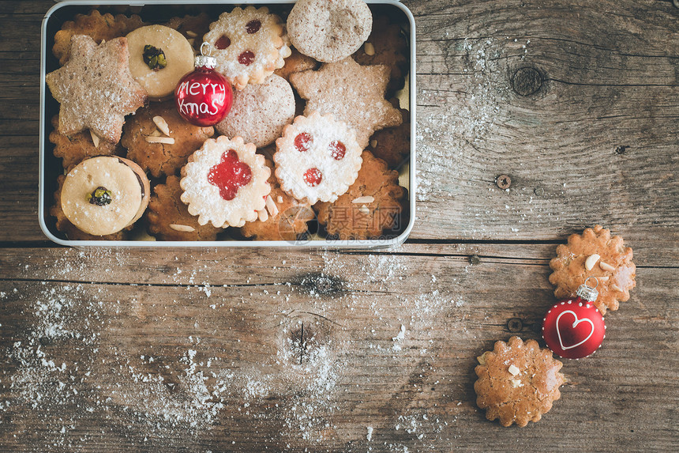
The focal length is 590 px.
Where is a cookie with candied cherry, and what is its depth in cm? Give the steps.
Pixel: (225, 183)
Opposite edges: (211, 222), (241, 138)
Size in pixels = √((241 − 211)² + (222 − 138)²) = 89 px
Actual size ≈ 5.2 cm
Depth = focal length × actual size ÷ size in pixels = 590 × 5.2 ÷ 89 = 34.5 cm
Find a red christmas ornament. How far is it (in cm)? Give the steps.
Pixel: (204, 93)
Opposite edges: (202, 126), (206, 43)
Size in pixels = √((206 − 202)² + (126 − 43)²) = 83 px
Actual size ≈ 4.5 cm
Depth = focal length × actual size ÷ size in pixels = 590 × 4.5 ÷ 83 = 32.0 cm
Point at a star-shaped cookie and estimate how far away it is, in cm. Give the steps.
Pixel: (350, 96)
Opposite edges: (294, 73), (402, 118)
Size in pixels = √((402 − 294)² + (118 − 73)²) = 117 px
Actual size ≈ 7.1 cm
Depth = focal length × actual size ÷ size in pixels = 590 × 7.1 ÷ 117 = 35.8 cm
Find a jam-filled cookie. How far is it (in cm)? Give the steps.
Pixel: (105, 194)
Opposite edges: (61, 207), (148, 183)
Size in pixels = √((148 − 61)² + (207 − 183)²) = 90 px
Actual size ≈ 5.1 cm
Depth = focal length × actual size ÷ size in pixels = 590 × 5.1 ÷ 90 = 33.4 cm
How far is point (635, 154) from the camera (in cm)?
39.6
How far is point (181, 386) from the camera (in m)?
0.392
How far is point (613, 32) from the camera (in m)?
0.395
